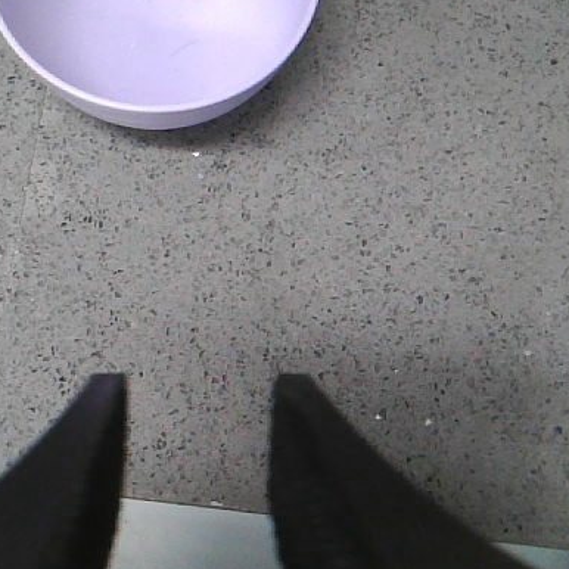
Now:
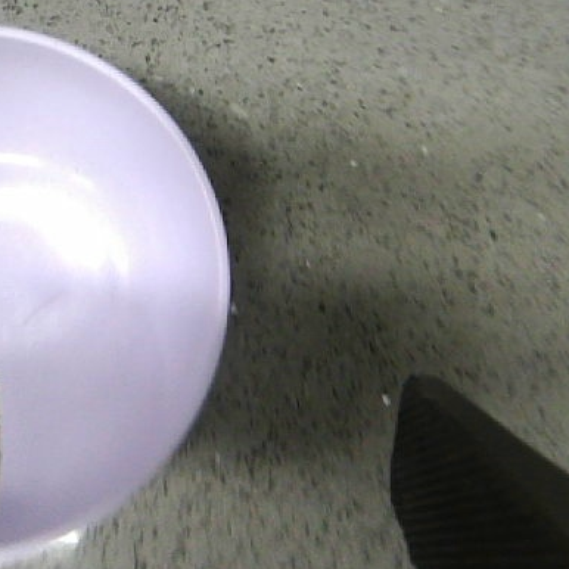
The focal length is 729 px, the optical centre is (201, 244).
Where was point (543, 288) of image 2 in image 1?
[545, 62]
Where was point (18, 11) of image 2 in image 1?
out of view
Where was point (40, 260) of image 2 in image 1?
[184, 16]
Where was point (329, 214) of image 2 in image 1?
[387, 7]
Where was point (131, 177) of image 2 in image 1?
out of view
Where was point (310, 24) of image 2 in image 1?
out of view
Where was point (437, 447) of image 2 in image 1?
on the gripper
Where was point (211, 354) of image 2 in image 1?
[308, 10]
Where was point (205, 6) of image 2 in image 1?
out of view
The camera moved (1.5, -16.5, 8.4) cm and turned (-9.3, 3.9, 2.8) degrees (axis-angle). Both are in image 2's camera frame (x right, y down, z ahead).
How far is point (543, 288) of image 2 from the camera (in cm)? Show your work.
Same point in image 1: (545, 62)
Lens distortion: small
With the camera's turn undone = (545, 62) rotated by (9.3, -3.9, -2.8) degrees = (491, -79)
Parallax in y = -79 - 288 = -367 px
Pixels from centre = -79 - 244 = -323 px
Depth = (focal length * move down - pixels from centre * move ahead) / parallax = (729 * (-16.5) - (-323) * 8.4) / (-367) = (-12028.5 - (-2713.2)) / (-367) = -9315.3 / (-367) = 25.4 cm
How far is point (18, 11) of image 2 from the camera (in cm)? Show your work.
Same point in image 1: out of view, so can't triangulate
Depth: about 25.7 cm
